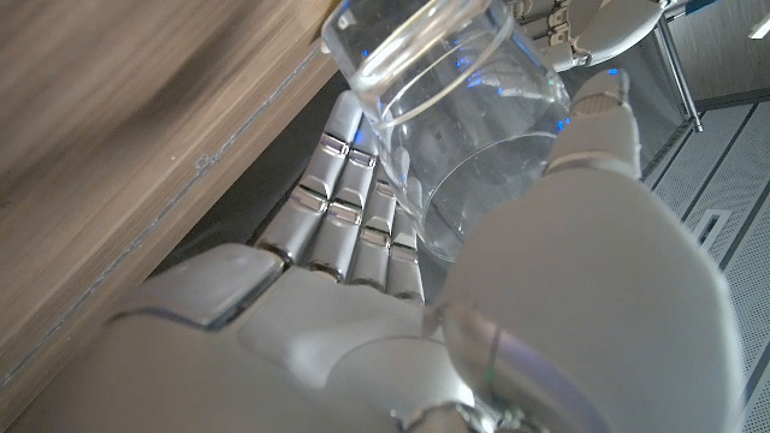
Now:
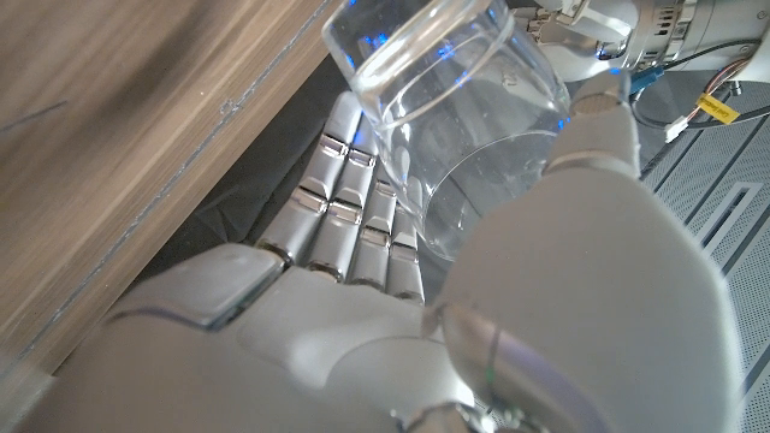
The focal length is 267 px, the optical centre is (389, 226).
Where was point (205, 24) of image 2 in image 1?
[171, 106]
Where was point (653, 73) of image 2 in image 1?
hidden
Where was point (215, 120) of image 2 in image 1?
[191, 175]
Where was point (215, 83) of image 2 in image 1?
[188, 146]
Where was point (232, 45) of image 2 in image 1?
[205, 114]
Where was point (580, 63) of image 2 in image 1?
hidden
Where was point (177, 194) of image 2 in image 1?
[150, 243]
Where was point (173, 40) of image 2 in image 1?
[136, 125]
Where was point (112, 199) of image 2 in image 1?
[71, 265]
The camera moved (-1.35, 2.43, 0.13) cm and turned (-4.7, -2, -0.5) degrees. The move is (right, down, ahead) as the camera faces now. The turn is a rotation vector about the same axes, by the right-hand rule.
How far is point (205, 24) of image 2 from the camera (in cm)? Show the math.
Match in image 1: (171, 106)
Lens distortion: small, but non-square pixels can throw off triangulation
Depth by eye ≈ 13.1 cm
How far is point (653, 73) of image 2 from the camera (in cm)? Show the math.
Match in image 1: hidden, so can't triangulate
Depth by eye ≈ 26.5 cm
